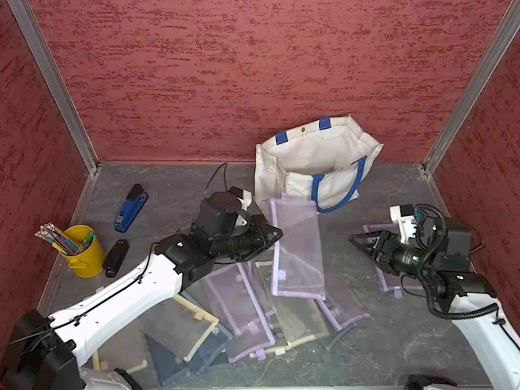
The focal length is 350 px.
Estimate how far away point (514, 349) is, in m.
0.474
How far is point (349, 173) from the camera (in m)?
1.008
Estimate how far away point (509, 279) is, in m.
0.907
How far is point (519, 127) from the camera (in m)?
0.872
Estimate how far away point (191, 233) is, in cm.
61.0
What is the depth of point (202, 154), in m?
1.237
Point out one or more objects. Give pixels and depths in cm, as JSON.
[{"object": "beige trim mesh pouch", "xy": [190, 326], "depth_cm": 84.8}, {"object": "dark blue mesh pouch", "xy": [170, 368], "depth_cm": 81.0}]
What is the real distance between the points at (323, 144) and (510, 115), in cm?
47.5
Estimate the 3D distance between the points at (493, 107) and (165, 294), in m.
0.987
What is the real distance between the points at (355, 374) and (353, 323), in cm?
11.3
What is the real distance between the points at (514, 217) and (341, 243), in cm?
42.9
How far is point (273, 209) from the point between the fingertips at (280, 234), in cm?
5.9
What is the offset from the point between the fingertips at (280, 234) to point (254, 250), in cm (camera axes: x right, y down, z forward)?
-6.0, 2.3, -8.0
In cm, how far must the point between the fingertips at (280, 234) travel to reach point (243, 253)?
12.0
